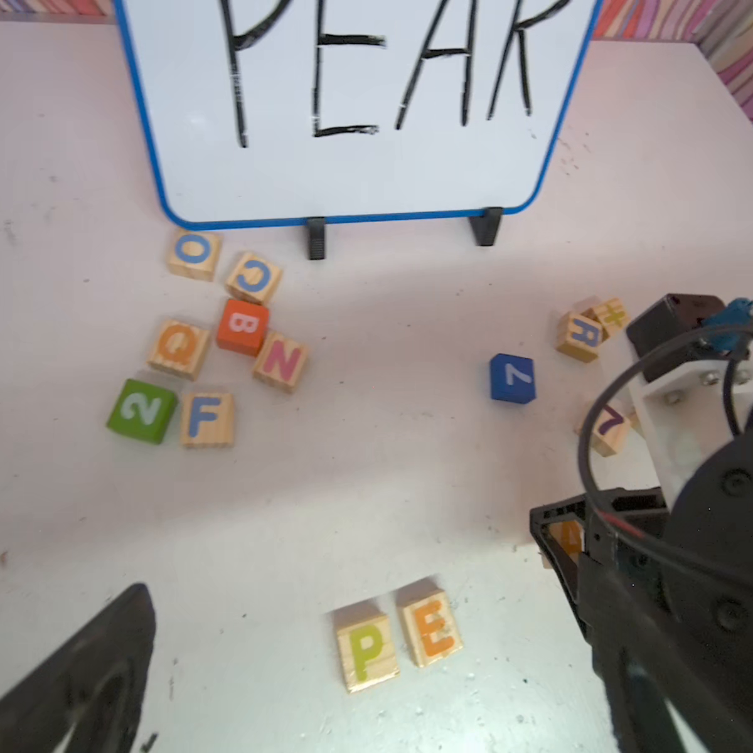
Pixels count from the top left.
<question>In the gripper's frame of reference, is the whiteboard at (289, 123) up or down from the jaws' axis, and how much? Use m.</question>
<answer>up 0.098 m</answer>
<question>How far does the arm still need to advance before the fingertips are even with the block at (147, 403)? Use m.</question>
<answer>0.156 m</answer>
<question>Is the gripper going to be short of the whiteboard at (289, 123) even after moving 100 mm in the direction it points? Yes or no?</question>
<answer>yes</answer>
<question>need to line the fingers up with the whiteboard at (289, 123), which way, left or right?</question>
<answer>left</answer>
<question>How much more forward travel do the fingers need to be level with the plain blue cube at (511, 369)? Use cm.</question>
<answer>21.8 cm</answer>
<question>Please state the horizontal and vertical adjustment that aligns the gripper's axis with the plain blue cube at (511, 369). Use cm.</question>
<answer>right 11.5 cm; down 5.4 cm</answer>
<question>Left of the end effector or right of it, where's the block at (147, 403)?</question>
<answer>left</answer>
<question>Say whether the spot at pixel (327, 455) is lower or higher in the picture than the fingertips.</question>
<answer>higher</answer>
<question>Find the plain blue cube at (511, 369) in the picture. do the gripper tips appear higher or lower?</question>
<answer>lower</answer>
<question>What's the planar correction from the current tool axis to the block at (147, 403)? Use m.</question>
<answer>left 0.126 m; down 0.044 m</answer>
